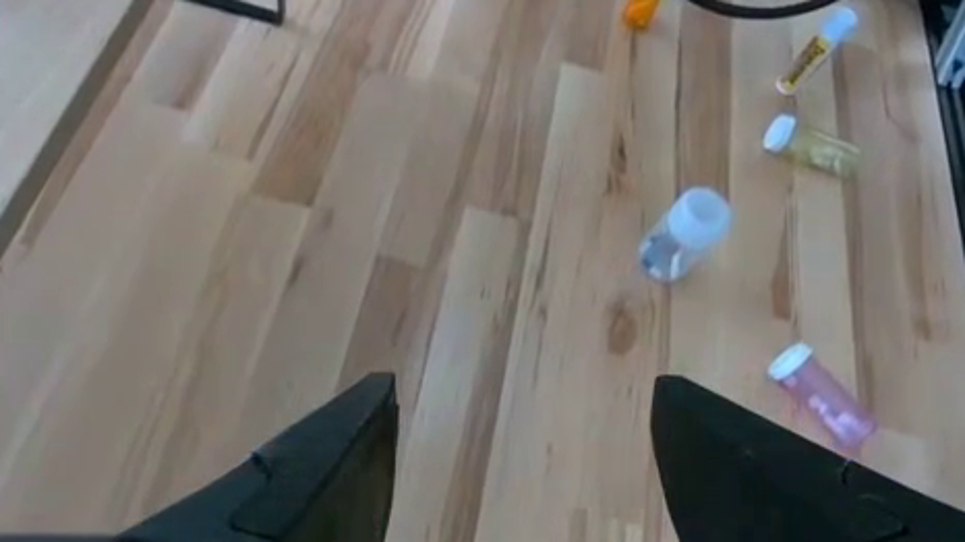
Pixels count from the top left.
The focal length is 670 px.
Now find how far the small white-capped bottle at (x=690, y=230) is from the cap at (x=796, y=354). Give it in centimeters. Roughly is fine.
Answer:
10 cm
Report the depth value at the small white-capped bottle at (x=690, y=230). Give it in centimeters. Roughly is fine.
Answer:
38 cm
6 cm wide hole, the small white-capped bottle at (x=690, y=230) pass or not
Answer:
yes
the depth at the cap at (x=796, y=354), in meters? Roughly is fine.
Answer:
0.40 m
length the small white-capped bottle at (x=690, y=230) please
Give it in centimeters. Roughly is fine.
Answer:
7 cm
